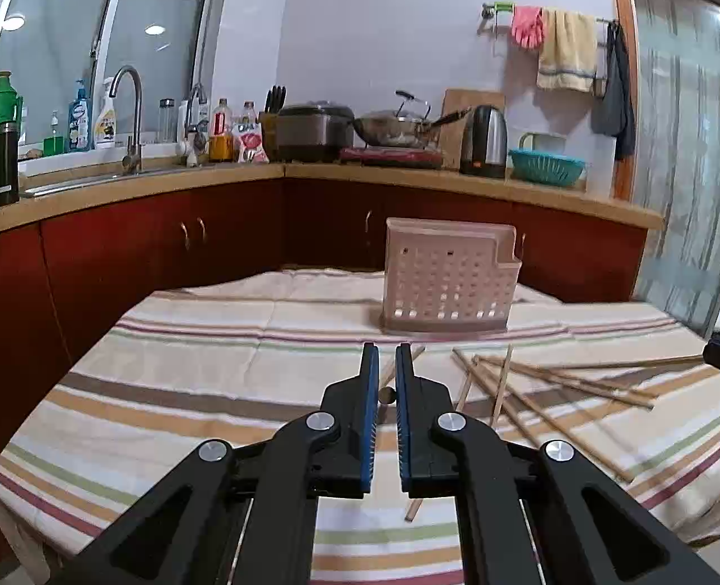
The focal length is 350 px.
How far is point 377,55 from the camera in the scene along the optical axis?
1.323 metres

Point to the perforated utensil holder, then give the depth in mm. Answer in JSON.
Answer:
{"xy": [450, 277], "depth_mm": 431}

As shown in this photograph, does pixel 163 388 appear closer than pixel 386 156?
Yes

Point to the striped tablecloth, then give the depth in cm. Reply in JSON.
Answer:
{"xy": [191, 355], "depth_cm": 38.9}

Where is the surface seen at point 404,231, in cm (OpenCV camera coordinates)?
(5.3, -7.3, 40.8)

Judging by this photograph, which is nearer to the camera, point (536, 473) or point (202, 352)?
point (536, 473)

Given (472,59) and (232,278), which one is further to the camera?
(472,59)

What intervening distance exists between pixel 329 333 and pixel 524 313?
0.319 m

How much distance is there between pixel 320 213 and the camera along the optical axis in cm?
106.6

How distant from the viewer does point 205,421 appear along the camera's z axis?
291 mm

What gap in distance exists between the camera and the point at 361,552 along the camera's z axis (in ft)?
0.611

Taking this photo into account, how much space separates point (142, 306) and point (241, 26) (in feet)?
5.077

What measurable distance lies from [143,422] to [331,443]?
0.993ft

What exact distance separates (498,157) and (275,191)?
2.324 ft

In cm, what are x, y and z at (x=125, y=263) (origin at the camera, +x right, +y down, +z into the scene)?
(-52.9, -5.4, 64.4)

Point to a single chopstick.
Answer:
(387, 393)

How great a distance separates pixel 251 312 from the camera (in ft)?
1.647

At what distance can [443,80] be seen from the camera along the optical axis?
1238 millimetres

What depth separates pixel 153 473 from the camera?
22.2cm

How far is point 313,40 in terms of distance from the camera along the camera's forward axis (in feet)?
4.700
